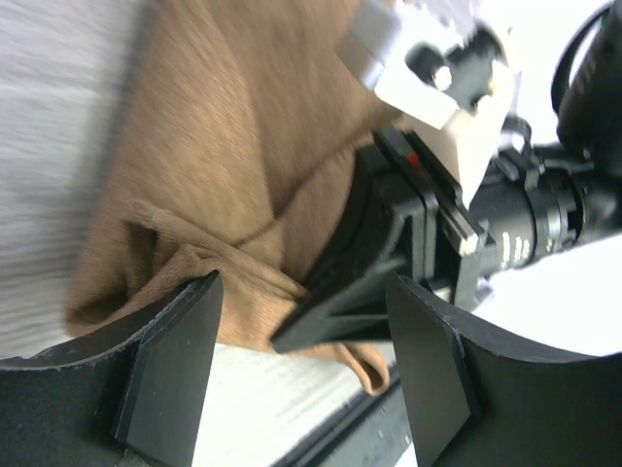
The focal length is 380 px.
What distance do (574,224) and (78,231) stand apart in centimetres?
21.4

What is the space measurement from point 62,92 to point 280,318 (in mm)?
140

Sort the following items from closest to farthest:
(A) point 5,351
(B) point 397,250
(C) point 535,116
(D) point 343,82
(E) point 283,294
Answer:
(A) point 5,351
(B) point 397,250
(E) point 283,294
(D) point 343,82
(C) point 535,116

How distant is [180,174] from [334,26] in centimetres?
14.9

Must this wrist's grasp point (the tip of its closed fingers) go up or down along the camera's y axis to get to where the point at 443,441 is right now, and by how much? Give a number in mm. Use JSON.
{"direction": "down", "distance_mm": 30}

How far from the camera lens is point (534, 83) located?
685mm

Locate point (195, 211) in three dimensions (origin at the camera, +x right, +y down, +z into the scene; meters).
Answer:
(-0.049, -0.010, 0.161)

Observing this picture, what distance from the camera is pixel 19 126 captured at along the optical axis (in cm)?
11.9

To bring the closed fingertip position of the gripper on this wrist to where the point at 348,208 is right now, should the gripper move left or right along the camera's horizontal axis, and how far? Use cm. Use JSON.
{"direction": "right", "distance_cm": 2.2}

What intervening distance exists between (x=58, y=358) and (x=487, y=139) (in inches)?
5.58

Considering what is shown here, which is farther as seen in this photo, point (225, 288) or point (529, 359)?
point (225, 288)

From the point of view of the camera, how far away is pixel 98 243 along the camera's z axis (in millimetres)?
136

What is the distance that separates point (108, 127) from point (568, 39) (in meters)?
0.786

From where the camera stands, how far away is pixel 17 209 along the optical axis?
0.401ft

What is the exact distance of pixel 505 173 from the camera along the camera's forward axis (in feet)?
0.594

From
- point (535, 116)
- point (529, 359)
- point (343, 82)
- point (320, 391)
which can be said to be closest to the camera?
point (529, 359)

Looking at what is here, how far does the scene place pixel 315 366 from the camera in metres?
0.280

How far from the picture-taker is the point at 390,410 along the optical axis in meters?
0.400

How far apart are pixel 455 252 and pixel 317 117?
0.124 m

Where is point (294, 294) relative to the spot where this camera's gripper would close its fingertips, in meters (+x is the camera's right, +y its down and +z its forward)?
(-0.006, 0.013, 0.056)

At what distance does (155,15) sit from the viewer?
0.147 meters

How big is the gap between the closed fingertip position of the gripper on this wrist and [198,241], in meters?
0.047

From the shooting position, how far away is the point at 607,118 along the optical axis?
0.145 meters

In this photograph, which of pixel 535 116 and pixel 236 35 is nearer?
pixel 236 35

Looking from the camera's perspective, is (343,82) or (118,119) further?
(343,82)

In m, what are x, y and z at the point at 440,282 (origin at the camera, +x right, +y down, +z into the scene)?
(0.060, 0.022, 0.177)

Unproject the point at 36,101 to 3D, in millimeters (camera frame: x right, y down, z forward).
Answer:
(-89, -43, 122)
